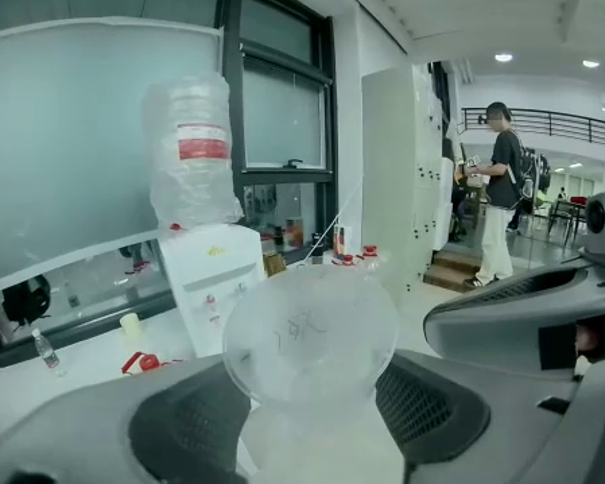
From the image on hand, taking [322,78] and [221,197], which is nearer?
[221,197]

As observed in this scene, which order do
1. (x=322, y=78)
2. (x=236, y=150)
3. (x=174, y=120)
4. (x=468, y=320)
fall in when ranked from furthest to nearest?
(x=322, y=78), (x=236, y=150), (x=174, y=120), (x=468, y=320)

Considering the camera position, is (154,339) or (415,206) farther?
(415,206)

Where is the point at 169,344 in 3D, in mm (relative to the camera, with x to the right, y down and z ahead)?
(-560, 418, 708)

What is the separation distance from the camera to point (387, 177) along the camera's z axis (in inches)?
54.46

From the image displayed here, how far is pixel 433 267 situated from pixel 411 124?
1546 millimetres

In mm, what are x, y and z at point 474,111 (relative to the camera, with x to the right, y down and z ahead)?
(4360, -3458, 3735)

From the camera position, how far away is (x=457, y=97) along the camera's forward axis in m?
3.96

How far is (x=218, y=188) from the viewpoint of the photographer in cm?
59.7

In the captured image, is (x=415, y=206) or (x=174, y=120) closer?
(x=174, y=120)

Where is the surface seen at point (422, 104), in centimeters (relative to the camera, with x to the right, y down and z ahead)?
(86.7, -103.2, 120.9)

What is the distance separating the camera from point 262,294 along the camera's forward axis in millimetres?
98

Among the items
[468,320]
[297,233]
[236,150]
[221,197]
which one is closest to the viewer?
[468,320]

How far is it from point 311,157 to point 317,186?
12.86 inches

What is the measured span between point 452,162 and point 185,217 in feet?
8.98

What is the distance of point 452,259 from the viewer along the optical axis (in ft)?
6.35

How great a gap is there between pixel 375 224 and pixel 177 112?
1431 mm

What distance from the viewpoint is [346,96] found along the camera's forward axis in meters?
1.44

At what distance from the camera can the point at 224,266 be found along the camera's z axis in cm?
59.3

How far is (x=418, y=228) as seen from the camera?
1447 millimetres

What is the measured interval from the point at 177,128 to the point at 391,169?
1.33 metres

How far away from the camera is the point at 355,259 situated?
1374 millimetres

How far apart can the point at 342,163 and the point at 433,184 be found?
824 mm
